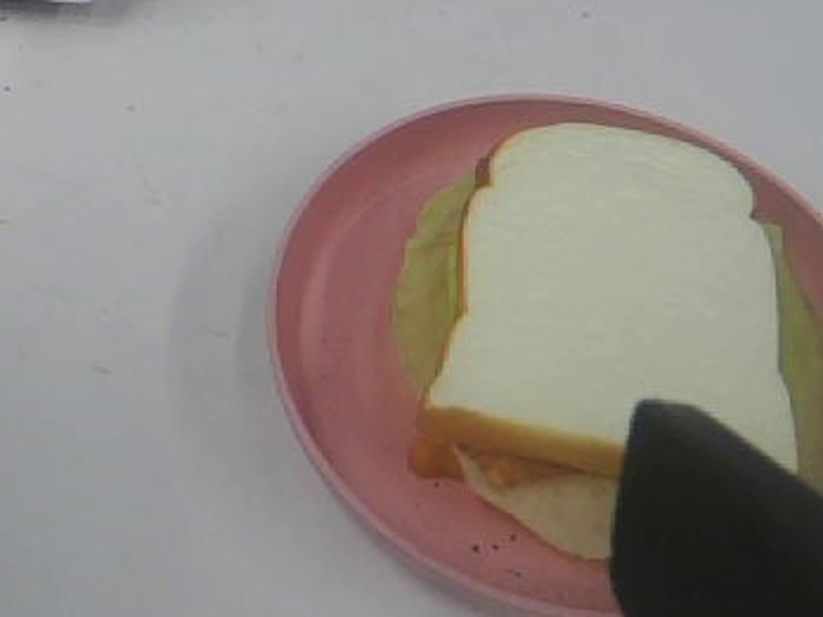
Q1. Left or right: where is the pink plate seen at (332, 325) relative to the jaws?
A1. My answer: right.

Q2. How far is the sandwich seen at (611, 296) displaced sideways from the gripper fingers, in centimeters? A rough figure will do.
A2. About 11 cm to the right.

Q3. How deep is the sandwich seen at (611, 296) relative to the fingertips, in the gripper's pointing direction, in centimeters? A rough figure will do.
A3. The sandwich seen at (611, 296): 24 cm.

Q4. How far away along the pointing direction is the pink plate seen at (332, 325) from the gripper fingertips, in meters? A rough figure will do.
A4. 0.28 m ahead.

